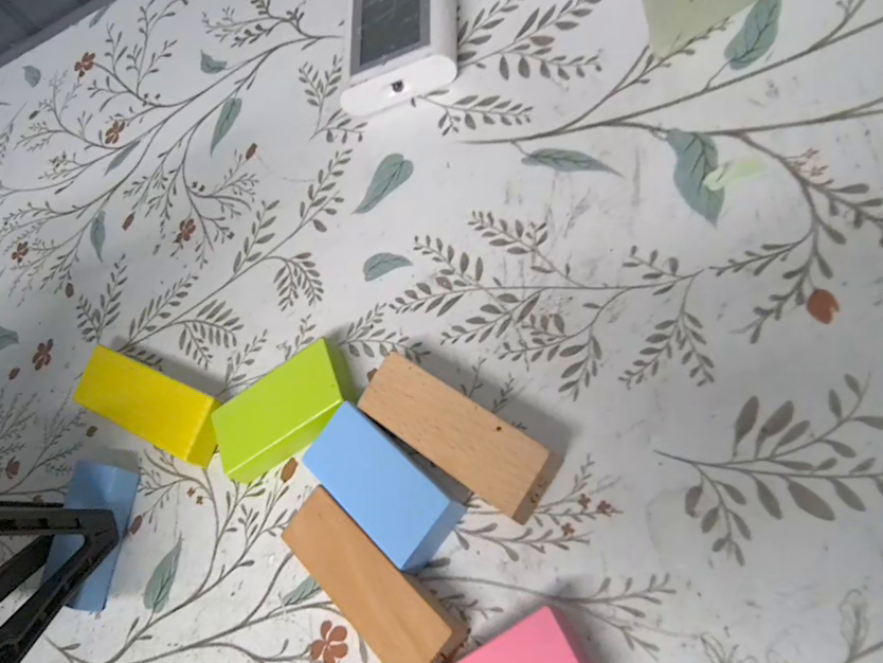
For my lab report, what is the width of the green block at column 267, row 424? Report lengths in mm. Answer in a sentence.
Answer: The green block at column 267, row 424 measures 34 mm across.
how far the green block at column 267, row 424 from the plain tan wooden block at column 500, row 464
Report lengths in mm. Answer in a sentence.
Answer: The green block at column 267, row 424 and the plain tan wooden block at column 500, row 464 are 102 mm apart.
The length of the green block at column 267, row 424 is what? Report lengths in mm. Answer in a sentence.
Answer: The estimated length of the green block at column 267, row 424 is 63 mm.
